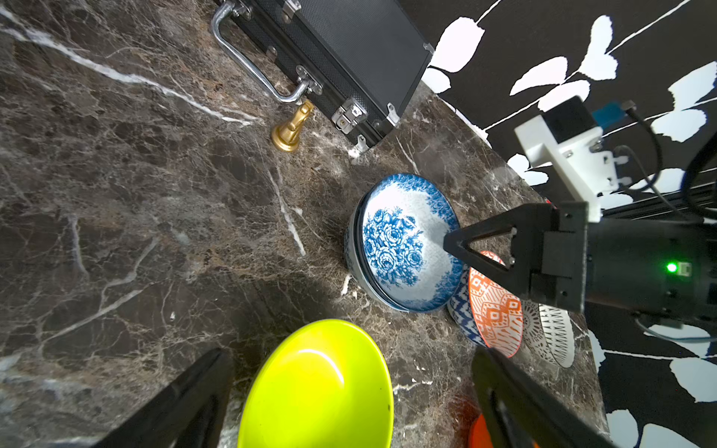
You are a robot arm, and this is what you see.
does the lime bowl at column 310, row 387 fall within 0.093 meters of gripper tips No.
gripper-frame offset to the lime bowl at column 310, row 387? Left by 0.033 meters; down by 0.117 meters; forward by 0.060 meters.
